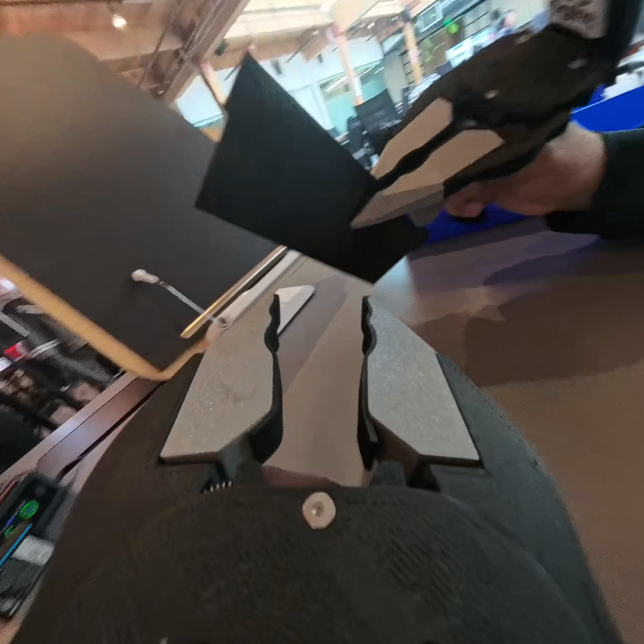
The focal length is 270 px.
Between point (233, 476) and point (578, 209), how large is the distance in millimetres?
322

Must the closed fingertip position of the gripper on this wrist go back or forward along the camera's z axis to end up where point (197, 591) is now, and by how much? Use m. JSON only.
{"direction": "back", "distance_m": 0.112}

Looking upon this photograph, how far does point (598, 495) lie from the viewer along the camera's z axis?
130mm

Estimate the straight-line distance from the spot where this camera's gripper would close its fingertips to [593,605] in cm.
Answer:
13.2

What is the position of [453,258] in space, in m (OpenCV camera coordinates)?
(0.169, -0.082, 0.348)

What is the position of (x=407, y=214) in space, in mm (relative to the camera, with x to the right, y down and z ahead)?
(66, -84, 210)

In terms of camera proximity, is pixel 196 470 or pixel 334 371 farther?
pixel 334 371

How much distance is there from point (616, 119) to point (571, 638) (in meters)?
0.414

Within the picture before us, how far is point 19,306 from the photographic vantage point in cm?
128.7

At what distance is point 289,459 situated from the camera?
22.1cm

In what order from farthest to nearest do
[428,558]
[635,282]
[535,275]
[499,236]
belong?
1. [499,236]
2. [535,275]
3. [635,282]
4. [428,558]

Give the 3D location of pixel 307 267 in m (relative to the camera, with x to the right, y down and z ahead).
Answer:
(-0.031, -0.112, 0.557)

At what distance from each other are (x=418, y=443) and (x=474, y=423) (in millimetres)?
18

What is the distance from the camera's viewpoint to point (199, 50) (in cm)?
455.5

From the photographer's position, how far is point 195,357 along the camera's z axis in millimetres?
91

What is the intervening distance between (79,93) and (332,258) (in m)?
0.400

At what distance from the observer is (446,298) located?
292 millimetres

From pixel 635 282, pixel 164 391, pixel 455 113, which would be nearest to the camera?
pixel 164 391

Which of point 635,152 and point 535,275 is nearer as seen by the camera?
point 635,152

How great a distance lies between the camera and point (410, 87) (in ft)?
15.698

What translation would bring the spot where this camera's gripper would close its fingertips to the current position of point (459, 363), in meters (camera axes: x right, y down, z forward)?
(0.113, 0.049, 0.069)

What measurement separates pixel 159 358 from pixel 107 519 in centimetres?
21.2

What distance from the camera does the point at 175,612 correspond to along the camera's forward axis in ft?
0.128

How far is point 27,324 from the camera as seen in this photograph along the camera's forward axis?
131.4 centimetres

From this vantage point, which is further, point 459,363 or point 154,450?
point 459,363

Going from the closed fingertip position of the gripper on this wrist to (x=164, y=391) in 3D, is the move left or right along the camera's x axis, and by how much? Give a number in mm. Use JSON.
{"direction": "left", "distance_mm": 45}

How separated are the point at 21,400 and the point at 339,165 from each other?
3005mm
